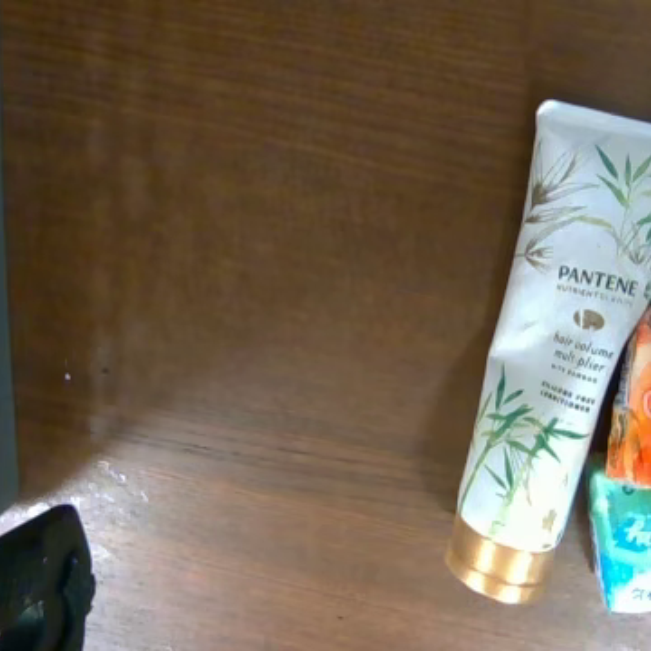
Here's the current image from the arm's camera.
1. To aim the TCP right at the Pantene tube at (622, 170), is that up or down in the image?
[A] up [B] down
A
2. Would the hand remain short of the Pantene tube at (622, 170) following a 400mm forward move along its axis?
[A] No [B] Yes
A
3. Left or right of the gripper: the Pantene tube at (622, 170)?
[A] left [B] right
B
